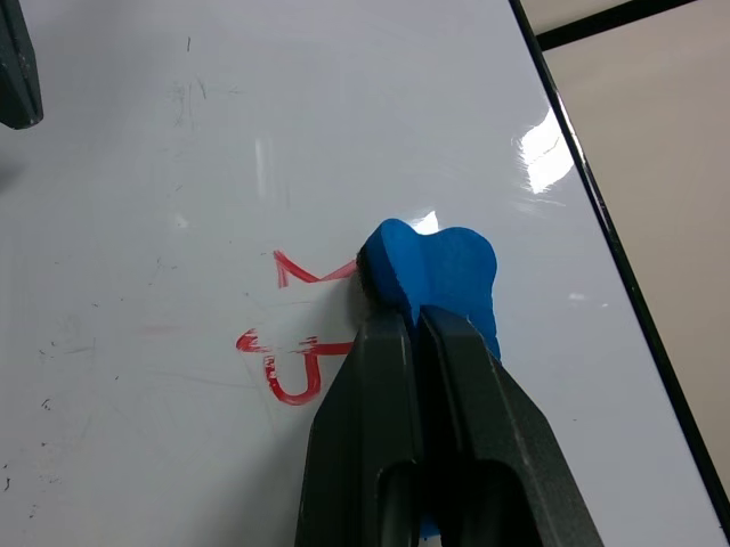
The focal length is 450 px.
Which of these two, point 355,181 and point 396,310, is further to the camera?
point 355,181

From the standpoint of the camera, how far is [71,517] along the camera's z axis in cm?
8.6

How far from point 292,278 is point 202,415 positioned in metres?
0.04

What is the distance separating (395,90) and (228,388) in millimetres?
114

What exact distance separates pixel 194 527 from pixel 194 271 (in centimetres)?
5.7

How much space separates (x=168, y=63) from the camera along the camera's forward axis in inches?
5.80

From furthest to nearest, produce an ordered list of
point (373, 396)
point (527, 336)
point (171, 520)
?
1. point (527, 336)
2. point (171, 520)
3. point (373, 396)

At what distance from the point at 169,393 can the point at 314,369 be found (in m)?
0.03

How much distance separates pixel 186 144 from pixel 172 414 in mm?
78

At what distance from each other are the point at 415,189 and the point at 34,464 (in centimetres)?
11.5

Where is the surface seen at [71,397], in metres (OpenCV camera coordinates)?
(-0.062, 0.027, 0.096)

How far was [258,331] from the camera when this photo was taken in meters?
0.11

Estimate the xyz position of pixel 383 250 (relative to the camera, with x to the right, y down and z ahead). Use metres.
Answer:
(0.006, -0.006, 0.108)

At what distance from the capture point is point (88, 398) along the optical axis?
96 mm

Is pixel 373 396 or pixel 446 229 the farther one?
pixel 446 229

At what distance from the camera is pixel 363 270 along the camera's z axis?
0.363 ft

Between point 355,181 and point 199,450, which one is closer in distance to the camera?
point 199,450

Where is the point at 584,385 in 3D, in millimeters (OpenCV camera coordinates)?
(57, 29, 113)

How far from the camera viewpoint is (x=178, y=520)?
0.09m

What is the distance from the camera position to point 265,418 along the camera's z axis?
9.8 centimetres

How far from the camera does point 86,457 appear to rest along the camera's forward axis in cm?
9.1

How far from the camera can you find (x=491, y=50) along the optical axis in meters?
0.17

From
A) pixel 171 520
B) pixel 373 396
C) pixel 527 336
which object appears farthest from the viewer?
pixel 527 336
